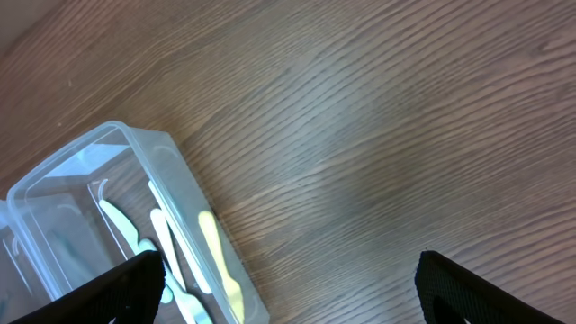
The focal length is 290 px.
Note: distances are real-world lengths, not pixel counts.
distance between pixel (298, 72) and pixel (491, 197) ... 26.7 cm
camera depth of pixel (298, 72) ... 36.0 cm
spatial distance pixel (48, 204) to pixel (411, 48) ... 50.2 cm
camera-to-pixel (491, 197) distance ... 32.9 cm
pixel (48, 204) depth estimate ... 38.7 cm
pixel (339, 139) camera depth ... 35.7 cm
pixel (430, 115) camera distance ... 33.5 cm
